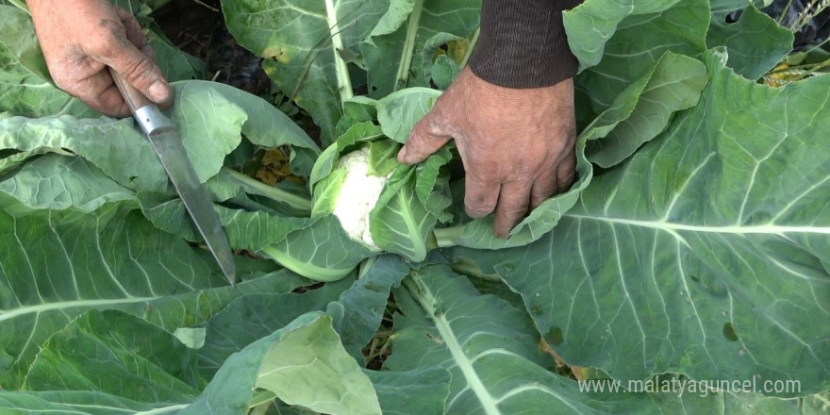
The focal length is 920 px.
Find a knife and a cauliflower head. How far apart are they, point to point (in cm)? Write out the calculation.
Knife: at (179, 172), depth ≈ 64.8 cm
Cauliflower head: at (357, 196), depth ≈ 66.9 cm
Difference across the image ≈ 12.5 cm
Depth difference = 66.9 − 64.8 = 2.1 cm
Straight-line distance = √(difference across the image² + depth difference²) = √(12.5² + 2.1²) = 12.7 cm
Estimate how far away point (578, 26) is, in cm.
52.6
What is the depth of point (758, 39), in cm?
61.6
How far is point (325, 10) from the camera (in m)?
0.734
